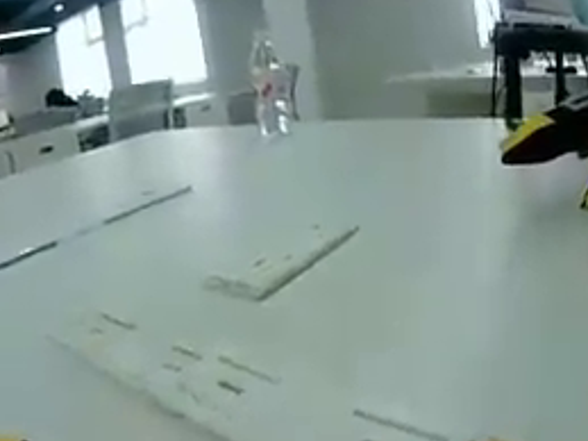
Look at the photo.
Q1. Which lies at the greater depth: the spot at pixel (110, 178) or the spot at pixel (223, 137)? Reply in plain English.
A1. Of the spot at pixel (110, 178) and the spot at pixel (223, 137), the more remote from the camera is the spot at pixel (223, 137).

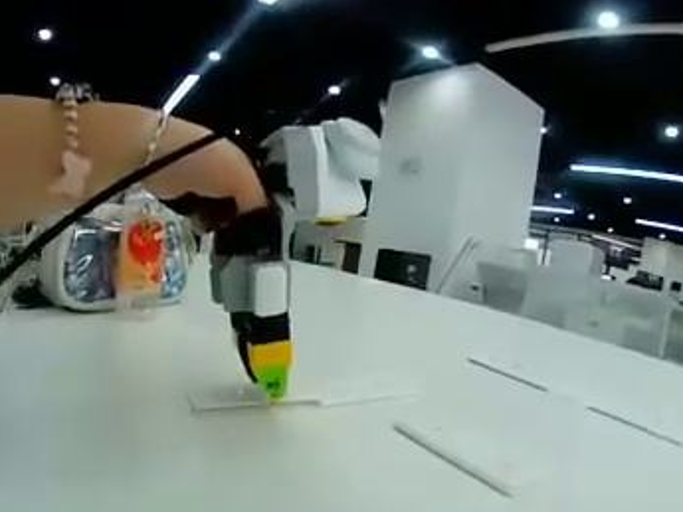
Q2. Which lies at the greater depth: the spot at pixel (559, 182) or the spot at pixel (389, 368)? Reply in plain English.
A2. Of the spot at pixel (559, 182) and the spot at pixel (389, 368), the more remote from the camera is the spot at pixel (559, 182).

